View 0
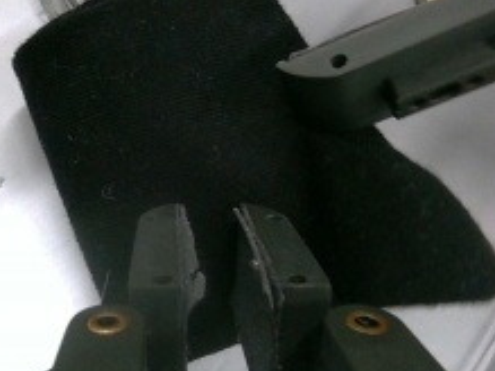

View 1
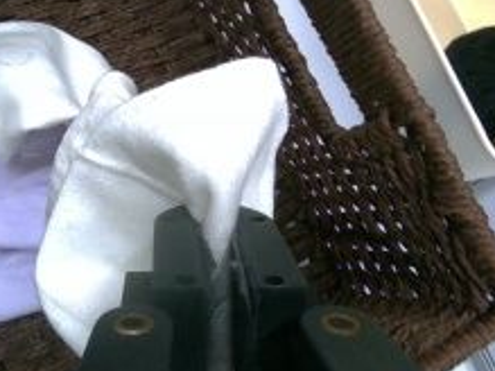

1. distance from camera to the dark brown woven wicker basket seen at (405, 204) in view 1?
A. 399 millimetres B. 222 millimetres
B. 222 millimetres
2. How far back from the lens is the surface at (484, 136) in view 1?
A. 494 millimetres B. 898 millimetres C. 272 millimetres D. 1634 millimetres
C. 272 millimetres
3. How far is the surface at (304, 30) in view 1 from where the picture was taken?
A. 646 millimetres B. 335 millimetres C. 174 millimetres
B. 335 millimetres
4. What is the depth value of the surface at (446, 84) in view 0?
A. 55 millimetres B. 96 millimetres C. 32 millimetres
B. 96 millimetres
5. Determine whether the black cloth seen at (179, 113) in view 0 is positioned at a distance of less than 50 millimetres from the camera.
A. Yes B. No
B. No
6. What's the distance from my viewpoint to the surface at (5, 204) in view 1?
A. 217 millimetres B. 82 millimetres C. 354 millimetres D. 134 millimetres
A. 217 millimetres
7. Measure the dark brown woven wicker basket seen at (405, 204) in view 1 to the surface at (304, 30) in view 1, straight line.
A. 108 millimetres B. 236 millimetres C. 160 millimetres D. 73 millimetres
C. 160 millimetres
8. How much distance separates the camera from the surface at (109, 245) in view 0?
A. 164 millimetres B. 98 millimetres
B. 98 millimetres
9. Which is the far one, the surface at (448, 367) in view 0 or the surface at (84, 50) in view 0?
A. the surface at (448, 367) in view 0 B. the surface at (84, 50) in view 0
A. the surface at (448, 367) in view 0
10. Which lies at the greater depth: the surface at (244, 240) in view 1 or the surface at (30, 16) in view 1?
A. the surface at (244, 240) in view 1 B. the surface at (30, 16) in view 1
B. the surface at (30, 16) in view 1
